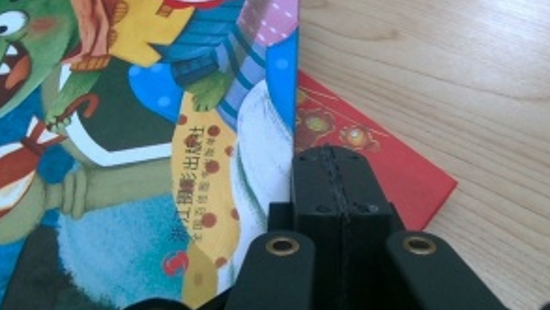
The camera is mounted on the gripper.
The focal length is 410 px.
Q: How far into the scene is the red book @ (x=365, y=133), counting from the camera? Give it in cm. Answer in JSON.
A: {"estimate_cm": 13.3}
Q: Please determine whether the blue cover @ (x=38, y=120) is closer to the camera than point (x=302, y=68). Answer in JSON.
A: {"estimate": true}
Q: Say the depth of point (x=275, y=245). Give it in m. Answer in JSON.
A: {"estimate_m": 0.071}
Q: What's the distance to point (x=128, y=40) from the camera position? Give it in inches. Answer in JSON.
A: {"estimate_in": 5.0}
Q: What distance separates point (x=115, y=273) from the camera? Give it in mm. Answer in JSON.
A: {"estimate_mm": 93}
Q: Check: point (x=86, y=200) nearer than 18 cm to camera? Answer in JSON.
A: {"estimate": true}
